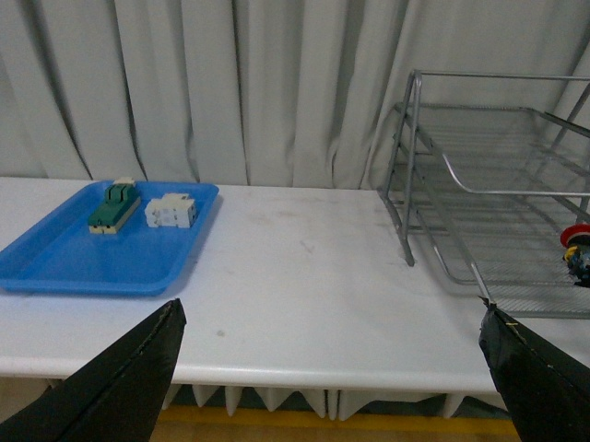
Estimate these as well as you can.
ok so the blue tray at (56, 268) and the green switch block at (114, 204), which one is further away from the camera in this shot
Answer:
green switch block
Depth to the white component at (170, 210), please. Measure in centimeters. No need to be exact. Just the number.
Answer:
63
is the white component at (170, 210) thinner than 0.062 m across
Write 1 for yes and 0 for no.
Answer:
0
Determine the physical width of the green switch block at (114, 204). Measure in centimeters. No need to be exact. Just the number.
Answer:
5
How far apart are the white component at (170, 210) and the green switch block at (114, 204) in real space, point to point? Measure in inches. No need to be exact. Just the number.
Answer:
4
